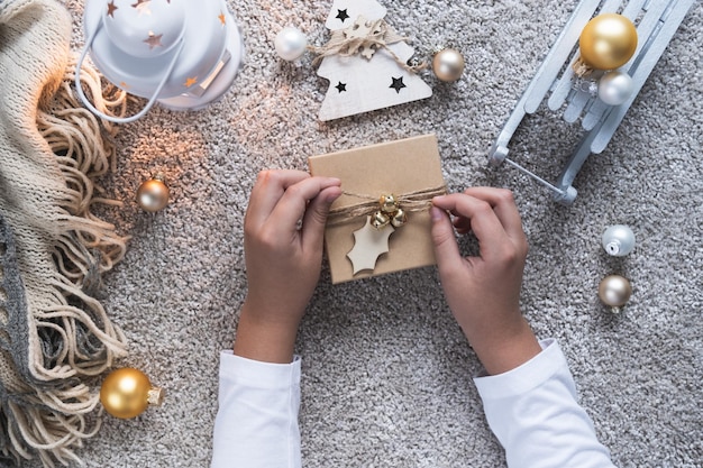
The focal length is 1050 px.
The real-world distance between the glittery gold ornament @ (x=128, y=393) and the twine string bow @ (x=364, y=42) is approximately 42 cm.
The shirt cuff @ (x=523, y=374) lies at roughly 101 cm from the camera.
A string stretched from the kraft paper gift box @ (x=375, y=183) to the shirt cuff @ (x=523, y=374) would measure 23 cm.
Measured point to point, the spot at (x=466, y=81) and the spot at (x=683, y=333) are 34 cm apart.
